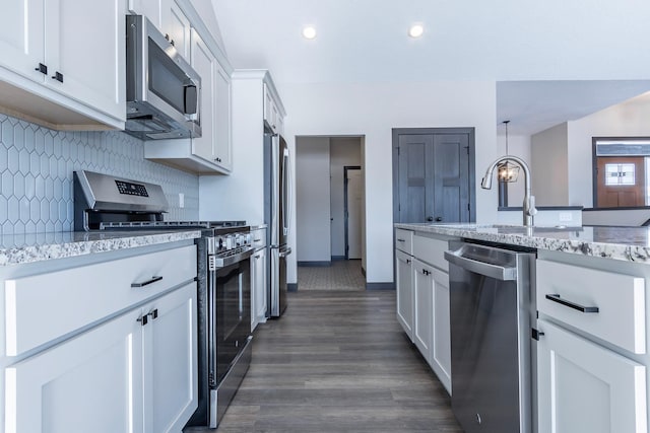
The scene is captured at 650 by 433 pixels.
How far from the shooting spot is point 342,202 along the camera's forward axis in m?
8.40

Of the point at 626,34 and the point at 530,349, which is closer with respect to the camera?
the point at 530,349

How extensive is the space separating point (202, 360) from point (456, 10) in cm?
418

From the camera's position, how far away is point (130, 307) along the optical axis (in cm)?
113

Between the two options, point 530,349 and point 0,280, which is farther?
point 530,349

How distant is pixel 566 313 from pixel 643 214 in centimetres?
702

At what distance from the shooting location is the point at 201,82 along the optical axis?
250 centimetres

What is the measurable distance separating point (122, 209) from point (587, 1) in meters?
4.86

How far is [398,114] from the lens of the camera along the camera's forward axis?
4.93m

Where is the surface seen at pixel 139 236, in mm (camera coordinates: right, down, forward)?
(-572, 63, 1155)

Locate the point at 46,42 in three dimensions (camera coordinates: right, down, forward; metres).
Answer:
(-0.87, -0.55, 1.17)

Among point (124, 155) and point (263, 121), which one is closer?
point (124, 155)

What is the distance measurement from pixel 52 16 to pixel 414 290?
216 cm

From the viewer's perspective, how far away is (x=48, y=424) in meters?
0.81

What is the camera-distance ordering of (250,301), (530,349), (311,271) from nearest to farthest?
(530,349), (250,301), (311,271)

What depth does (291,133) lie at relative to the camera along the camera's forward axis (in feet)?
16.1

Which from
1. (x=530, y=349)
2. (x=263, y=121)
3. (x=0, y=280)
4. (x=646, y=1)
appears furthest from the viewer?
(x=646, y=1)

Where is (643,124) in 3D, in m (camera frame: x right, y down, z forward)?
(6.25, -1.82, 7.35)

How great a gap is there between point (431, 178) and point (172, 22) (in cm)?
365

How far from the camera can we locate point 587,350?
2.69 feet

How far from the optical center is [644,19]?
4188mm

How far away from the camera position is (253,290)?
2885mm

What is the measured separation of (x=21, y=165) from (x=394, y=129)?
4.14 meters
